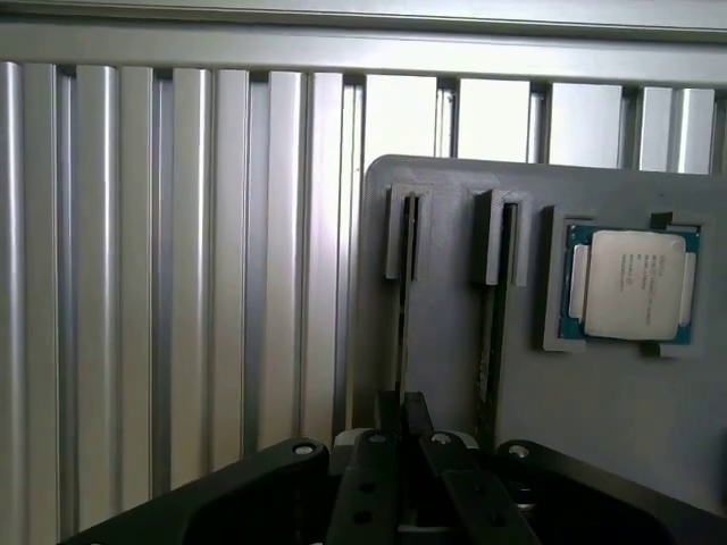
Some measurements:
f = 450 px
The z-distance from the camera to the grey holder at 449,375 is 19 cm.
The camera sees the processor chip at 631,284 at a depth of 17 cm.
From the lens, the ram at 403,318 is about 17 cm away.
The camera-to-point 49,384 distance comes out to 19 cm.
